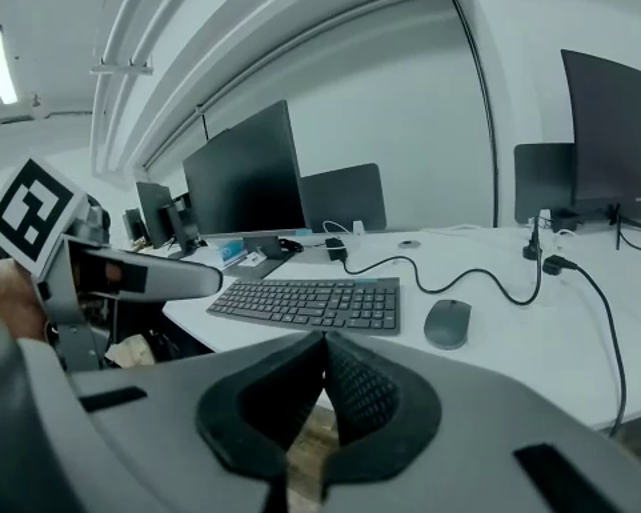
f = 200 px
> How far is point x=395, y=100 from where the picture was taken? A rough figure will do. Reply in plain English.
I'd estimate 68 cm.
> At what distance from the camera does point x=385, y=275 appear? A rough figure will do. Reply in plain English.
Estimated at 45 cm.
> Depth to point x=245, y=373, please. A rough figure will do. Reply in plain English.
Point x=245, y=373 sits about 7 cm away.
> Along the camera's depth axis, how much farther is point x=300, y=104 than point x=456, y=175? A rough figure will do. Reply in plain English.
My estimate is 19 cm.
